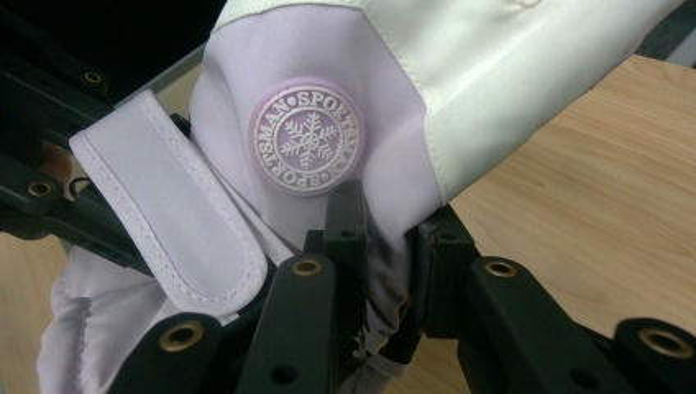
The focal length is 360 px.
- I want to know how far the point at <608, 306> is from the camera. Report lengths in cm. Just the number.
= 22.7
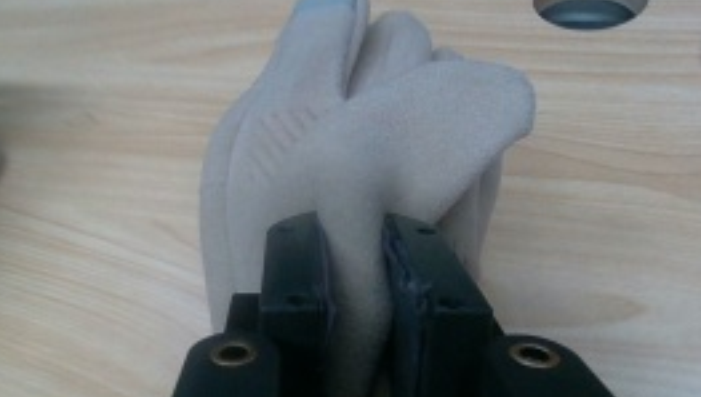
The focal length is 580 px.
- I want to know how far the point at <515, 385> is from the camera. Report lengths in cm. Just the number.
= 6.6
